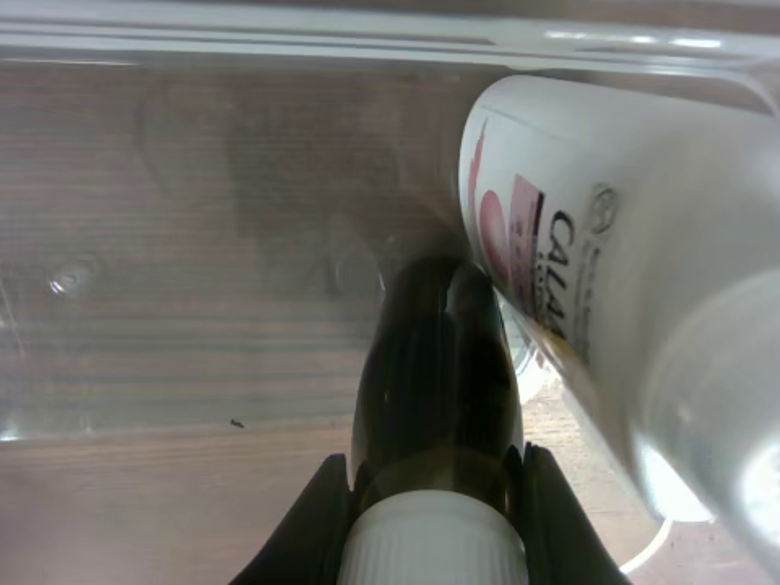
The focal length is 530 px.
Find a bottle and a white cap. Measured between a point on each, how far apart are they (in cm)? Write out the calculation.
Bottle: pixel (655, 301), depth ≈ 6.2 cm
White cap: pixel (431, 537), depth ≈ 6.7 cm
Difference in the image plane ≈ 4.0 cm
Depth difference = 6.7 − 6.2 = 0.5 cm
Distance = √(difference in the image plane² + depth difference²) = √(4.0² + 0.5²) = 4.0 cm
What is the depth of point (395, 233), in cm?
16.0
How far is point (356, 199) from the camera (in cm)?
15.4
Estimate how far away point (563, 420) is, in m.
0.200
